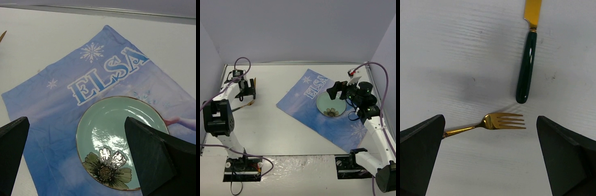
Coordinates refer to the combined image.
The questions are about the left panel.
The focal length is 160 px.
Q: How far must you still advance to be level with the flowered plate at x=122, y=135?
A. 91 millimetres
B. 226 millimetres
C. 143 millimetres
D. 355 millimetres
A: A
Q: lateral offset of the flowered plate at x=122, y=135 from the gripper fingers?
A. 103 millimetres left
B. 103 millimetres right
A: B
